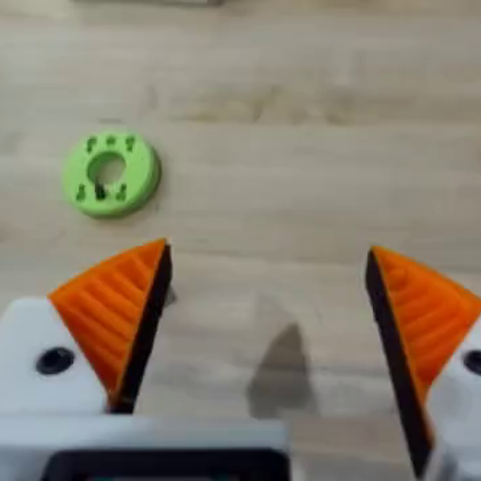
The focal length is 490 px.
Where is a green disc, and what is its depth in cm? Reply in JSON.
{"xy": [111, 199], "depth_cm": 43.6}
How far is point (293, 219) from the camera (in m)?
0.425
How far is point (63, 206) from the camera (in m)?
0.463
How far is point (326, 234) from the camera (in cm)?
41.6
